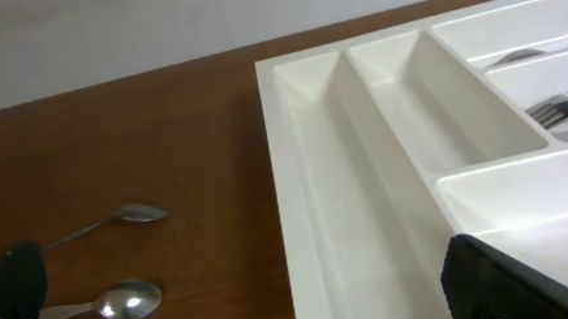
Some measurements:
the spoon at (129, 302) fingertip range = 22.6 centimetres
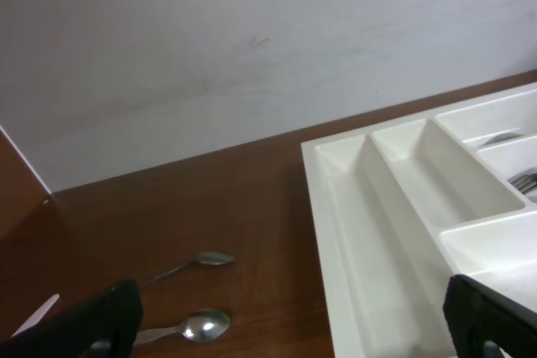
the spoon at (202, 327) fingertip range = 22.7 centimetres
